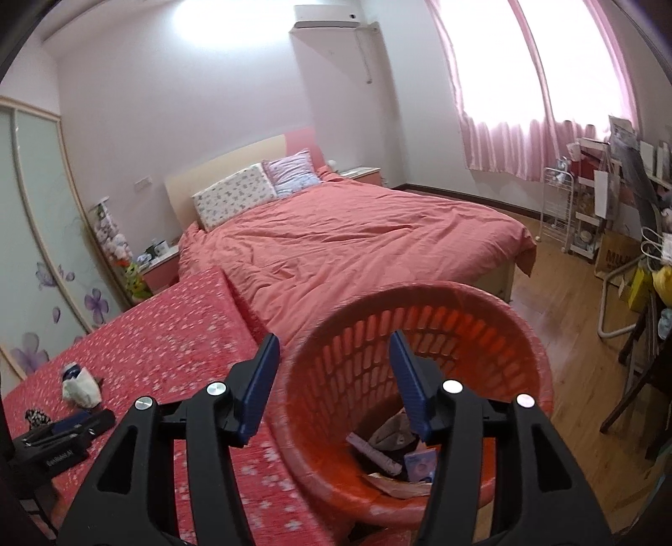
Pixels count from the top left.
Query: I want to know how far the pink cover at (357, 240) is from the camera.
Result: 106.2 centimetres
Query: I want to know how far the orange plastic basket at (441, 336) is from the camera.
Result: 33.3 centimetres
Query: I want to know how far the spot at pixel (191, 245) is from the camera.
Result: 157.4 centimetres
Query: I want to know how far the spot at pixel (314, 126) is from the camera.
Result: 226.2 centimetres
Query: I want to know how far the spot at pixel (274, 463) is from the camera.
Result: 16.0 centimetres
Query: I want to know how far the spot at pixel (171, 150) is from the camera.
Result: 169.7 centimetres
